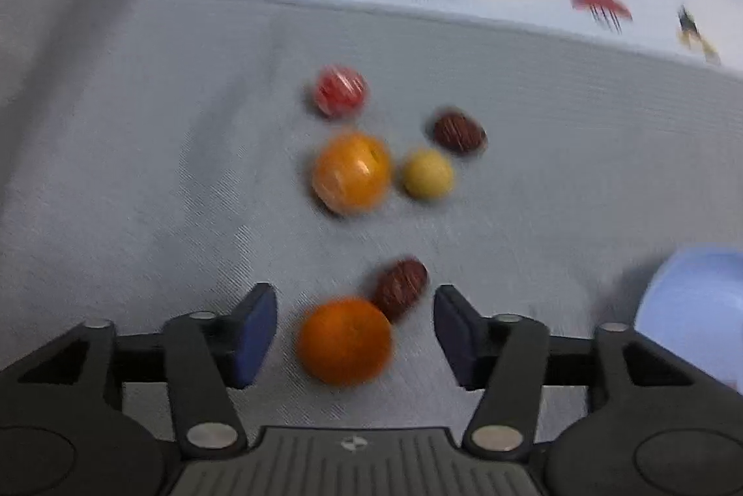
[request] From the camera's view, does the blue plate at pixel (x=710, y=305) sit to the right or to the left of the orange at pixel (x=345, y=337)?
[reply] right
[request] which direction does the red fruit at pixel (x=341, y=93) need to be dragged to reach the blue plate at pixel (x=710, y=305), right or left?
[reply] right
[request] To get the red fruit at pixel (x=341, y=93) to the blue plate at pixel (x=710, y=305), which way does it have to go in the frame: down or up?
[reply] down
